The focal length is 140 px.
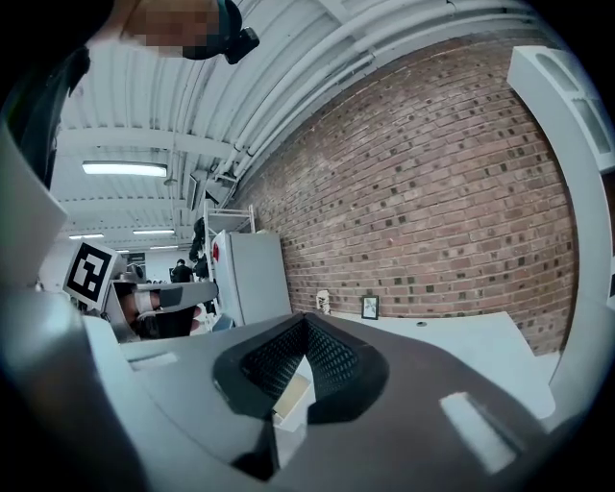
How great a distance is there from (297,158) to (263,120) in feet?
2.144

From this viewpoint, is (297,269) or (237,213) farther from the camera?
(237,213)

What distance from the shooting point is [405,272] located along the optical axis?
72.6cm

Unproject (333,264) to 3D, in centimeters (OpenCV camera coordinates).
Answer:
(20.5, 17.1, 106.8)

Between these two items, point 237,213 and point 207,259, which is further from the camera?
point 237,213

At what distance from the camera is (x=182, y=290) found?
0.430ft

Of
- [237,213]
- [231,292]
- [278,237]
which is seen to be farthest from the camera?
[237,213]

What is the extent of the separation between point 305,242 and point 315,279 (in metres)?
0.331

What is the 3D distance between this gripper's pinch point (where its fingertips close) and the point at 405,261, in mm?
842

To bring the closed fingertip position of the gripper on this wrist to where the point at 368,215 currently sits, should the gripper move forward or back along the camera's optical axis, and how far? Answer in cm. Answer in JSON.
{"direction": "forward", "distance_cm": 76.2}

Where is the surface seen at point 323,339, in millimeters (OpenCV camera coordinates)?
(10, 61, 80)

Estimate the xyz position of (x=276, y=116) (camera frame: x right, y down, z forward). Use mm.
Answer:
(-282, -1161, 1070)

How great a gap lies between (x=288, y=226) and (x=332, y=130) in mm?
949

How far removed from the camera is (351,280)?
38.30 inches

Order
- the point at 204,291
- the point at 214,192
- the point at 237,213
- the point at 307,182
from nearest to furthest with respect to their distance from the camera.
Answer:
the point at 204,291, the point at 307,182, the point at 237,213, the point at 214,192

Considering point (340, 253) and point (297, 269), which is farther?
point (297, 269)

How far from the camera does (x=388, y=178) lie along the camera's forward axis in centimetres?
76.0

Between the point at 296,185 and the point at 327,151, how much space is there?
1.390 feet

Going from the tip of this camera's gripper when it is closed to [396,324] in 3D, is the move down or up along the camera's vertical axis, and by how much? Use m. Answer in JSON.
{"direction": "down", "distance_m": 0.410}

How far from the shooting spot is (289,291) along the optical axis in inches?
57.30

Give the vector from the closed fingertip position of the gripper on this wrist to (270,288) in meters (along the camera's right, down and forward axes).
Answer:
(-0.317, 0.364, 1.125)

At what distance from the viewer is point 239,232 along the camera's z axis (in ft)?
7.359

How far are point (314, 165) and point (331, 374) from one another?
1.308 meters

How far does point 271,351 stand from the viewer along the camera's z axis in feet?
0.229

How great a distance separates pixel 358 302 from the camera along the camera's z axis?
3.062ft

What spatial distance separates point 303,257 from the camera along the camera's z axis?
1.292 metres

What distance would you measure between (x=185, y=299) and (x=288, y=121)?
1.557 metres
